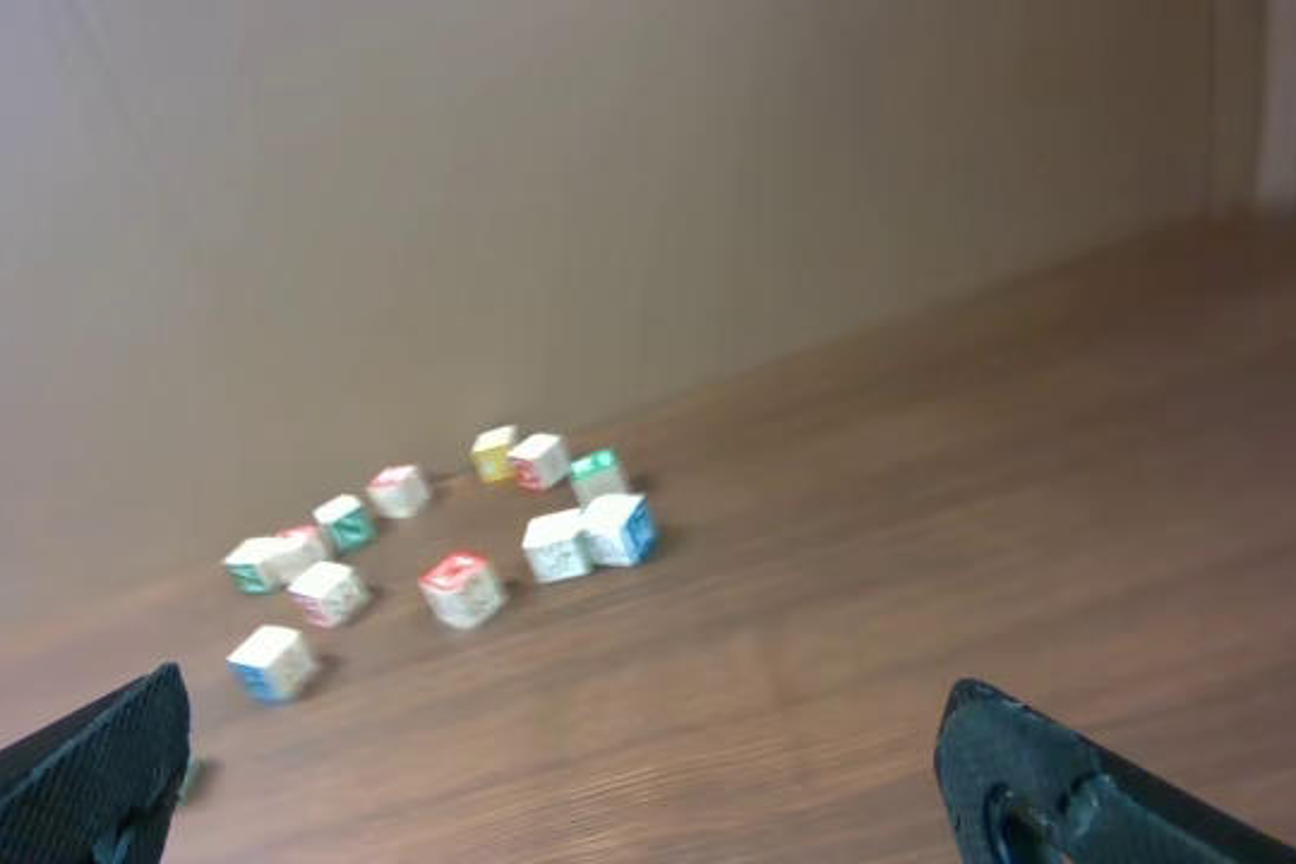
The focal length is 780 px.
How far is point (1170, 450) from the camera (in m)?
0.38
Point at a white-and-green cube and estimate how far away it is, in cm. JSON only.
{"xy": [596, 469], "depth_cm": 50.2}
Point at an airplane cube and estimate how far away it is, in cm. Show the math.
Location: (274, 663)
Opposite edges: (248, 688), (304, 639)
Size in pixels = √((304 - 248)² + (688 - 639)²) = 74 px
Physical size ≈ 4.2 cm
Depth = focal length · physical size / size in pixels = 780 · 4.2 / 74 = 44.3 cm
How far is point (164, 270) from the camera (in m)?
0.57
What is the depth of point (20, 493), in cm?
63.9
